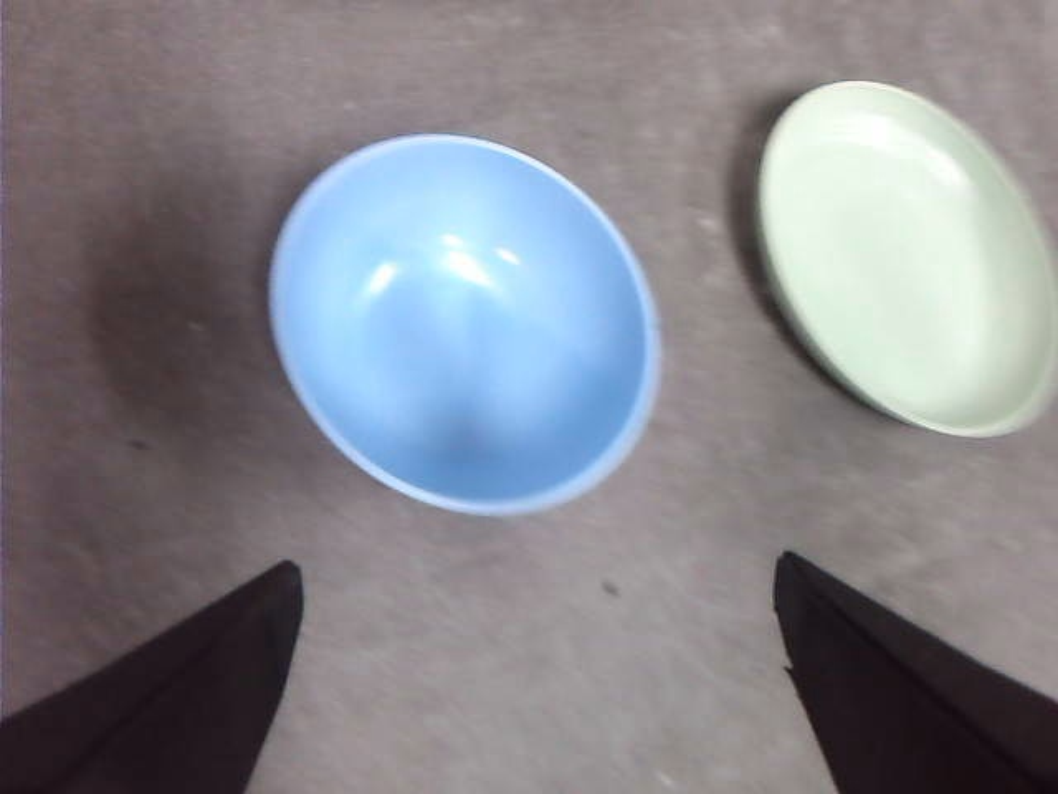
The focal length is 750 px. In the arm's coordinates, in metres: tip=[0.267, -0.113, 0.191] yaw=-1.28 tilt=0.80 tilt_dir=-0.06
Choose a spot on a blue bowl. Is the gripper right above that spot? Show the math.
Blue bowl: pixel (465, 323)
Where the gripper would land: (391, 645)
Error right in the picture ≈ 0.018 m
Error up in the picture ≈ 0.124 m
Picture right, in the arm's axes = (cos(yaw), sin(yaw)) = (cos(-1.28), sin(-1.28)) = (0.287, -0.958)
Picture up, in the arm's axes = (-sin(yaw), cos(yaw)) = (0.958, 0.287)
Move = error right × picture right + error up × picture up = 0.018 × (0.287, -0.958) + 0.124 × (0.958, 0.287) = (0.124, 0.018) m
Goal = tip + move = (0.267, -0.113) + (0.124, 0.018) = (0.391, -0.095) m
Length of the move = √(0.124² + 0.018²) = 0.125 m
Lined up (within 0.02 m)? 0.125 ≥ 0.02, so no
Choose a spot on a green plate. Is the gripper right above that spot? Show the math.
Green plate: pixel (910, 252)
Where the gripper would land: (391, 645)
Error right in the picture ≈ 0.275 m
Error up in the picture ≈ 0.213 m
Picture right, in the arm's axes = (cos(yaw), sin(yaw)) = (cos(-1.28), sin(-1.28)) = (0.287, -0.958)
Picture up, in the arm's axes = (-sin(yaw), cos(yaw)) = (0.958, 0.287)
Move = error right × picture right + error up × picture up = 0.275 × (0.287, -0.958) + 0.213 × (0.958, 0.287) = (0.283, -0.202) m
Goal = tip + move = (0.267, -0.113) + (0.283, -0.202) = (0.550, -0.315) m
Length of the move = √(0.283² + (-0.202)²) = 0.348 m
Lined up (within 0.02 m)? 0.348 ≥ 0.02, so no
